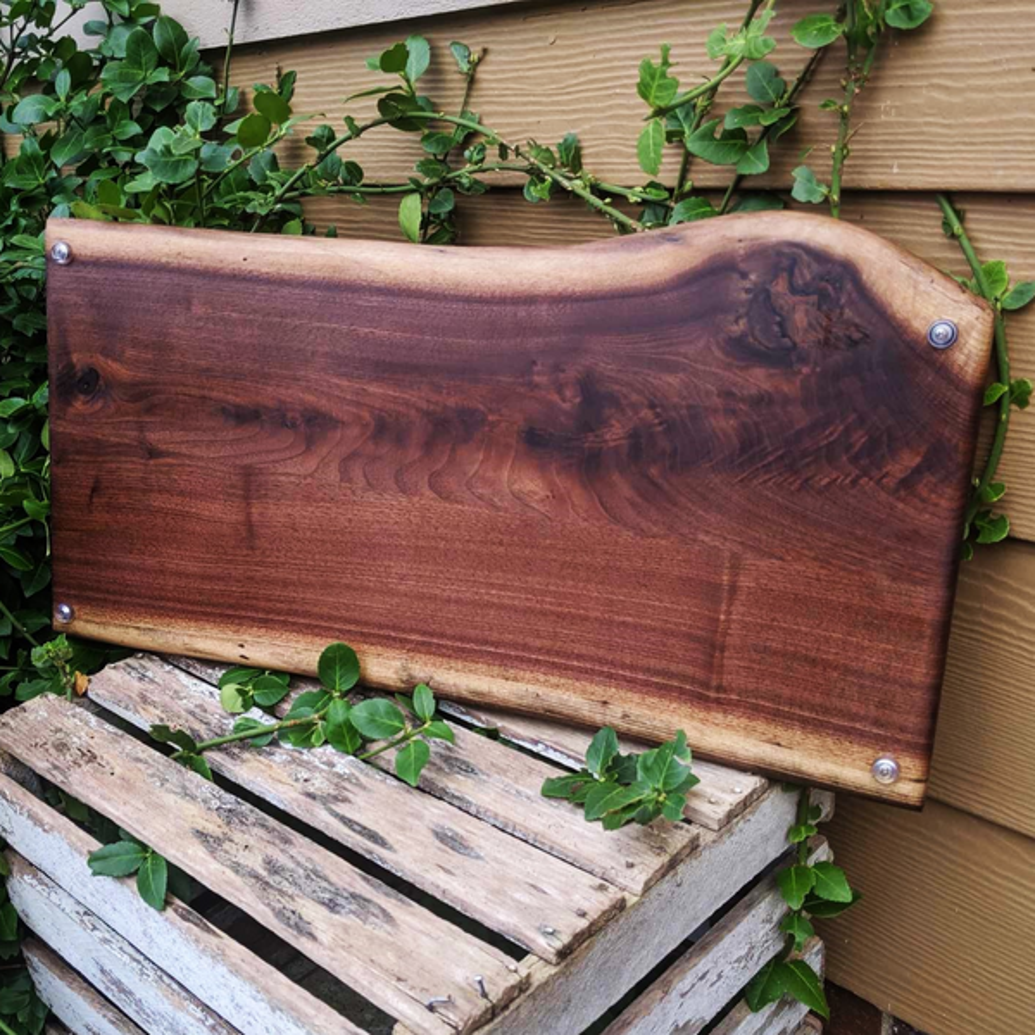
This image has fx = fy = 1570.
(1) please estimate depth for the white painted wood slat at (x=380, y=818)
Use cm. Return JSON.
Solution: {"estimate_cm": 81.1}
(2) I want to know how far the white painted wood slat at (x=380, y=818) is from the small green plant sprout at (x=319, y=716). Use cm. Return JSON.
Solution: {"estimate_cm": 9.6}
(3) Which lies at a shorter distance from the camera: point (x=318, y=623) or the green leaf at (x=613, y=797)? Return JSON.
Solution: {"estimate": "green leaf at (x=613, y=797)"}
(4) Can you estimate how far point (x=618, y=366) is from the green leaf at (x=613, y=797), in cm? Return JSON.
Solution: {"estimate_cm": 23.0}
